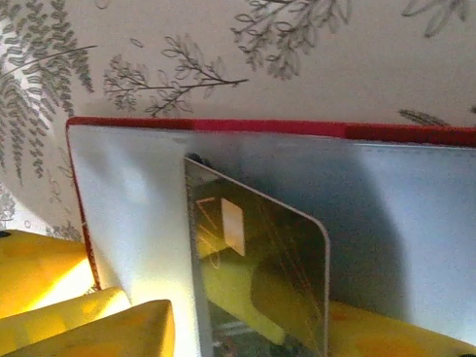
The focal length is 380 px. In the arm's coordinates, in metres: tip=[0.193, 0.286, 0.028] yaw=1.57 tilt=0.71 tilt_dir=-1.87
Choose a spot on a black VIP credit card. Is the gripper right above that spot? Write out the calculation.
Black VIP credit card: pixel (259, 291)
Going straight down, the gripper lands at: (241, 315)
Gap right in the image ≈ 0.006 m
Gap up in the image ≈ 0.010 m
Image right, in the arm's axes = (cos(yaw), sin(yaw)) = (cos(1.57), sin(1.57)) = (0.001, 1.000)
Image up, in the arm's axes = (-sin(yaw), cos(yaw)) = (-1.000, 0.001)
Move = gap right × image right + gap up × image up = 0.006 × (0.001, 1.000) + 0.010 × (-1.000, 0.001) = (-0.010, 0.006) m
Target = tip + move = (0.193, 0.286) + (-0.010, 0.006) = (0.183, 0.292) m
Length of the move = √((-0.010)² + 0.006²) = 0.012 m
Lined up (within 0.02 m)? 0.012 < 0.02, so yes
